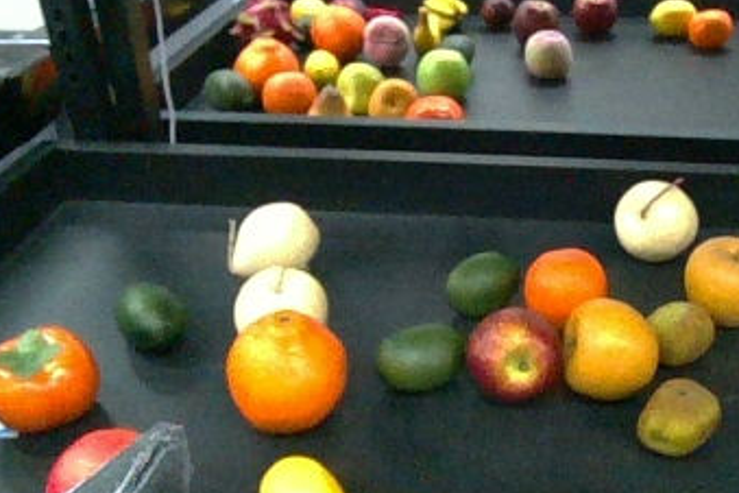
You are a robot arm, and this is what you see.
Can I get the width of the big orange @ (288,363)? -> 97 millimetres
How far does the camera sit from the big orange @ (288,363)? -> 697 millimetres
